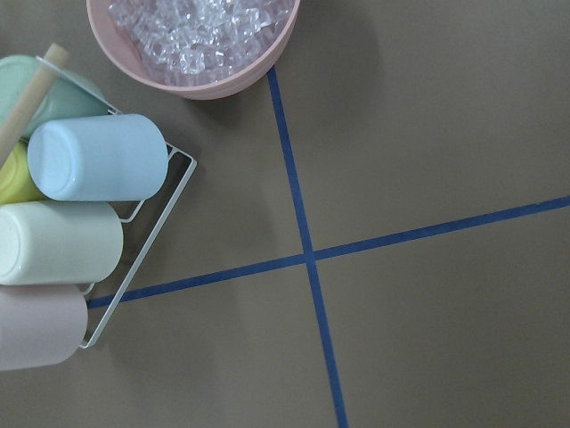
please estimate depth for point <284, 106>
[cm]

44.8 cm

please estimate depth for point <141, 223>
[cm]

44.8 cm

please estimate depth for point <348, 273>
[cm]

42.3 cm

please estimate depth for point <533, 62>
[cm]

42.7 cm

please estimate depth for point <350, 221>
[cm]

42.9 cm

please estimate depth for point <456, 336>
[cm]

40.7 cm

